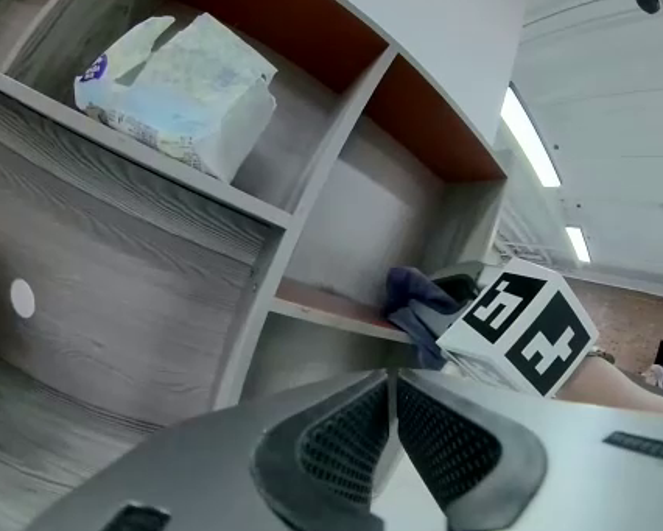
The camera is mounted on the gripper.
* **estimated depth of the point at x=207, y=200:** 26.1 centimetres.
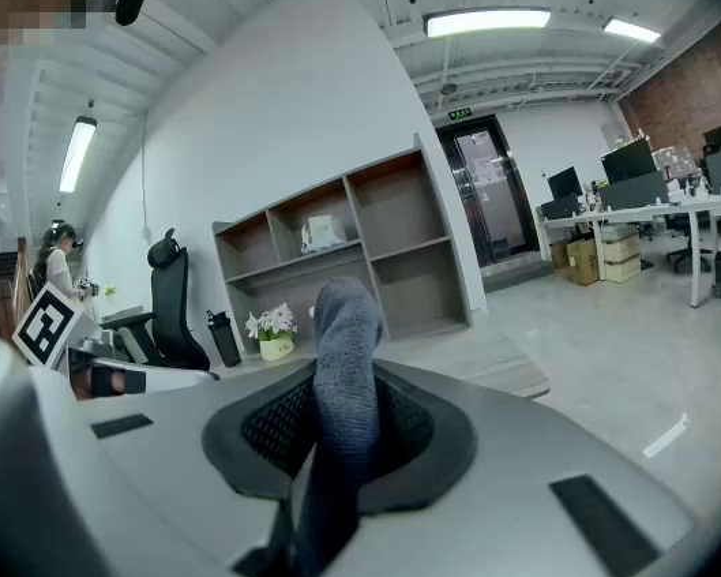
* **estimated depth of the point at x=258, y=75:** 65.6 centimetres.
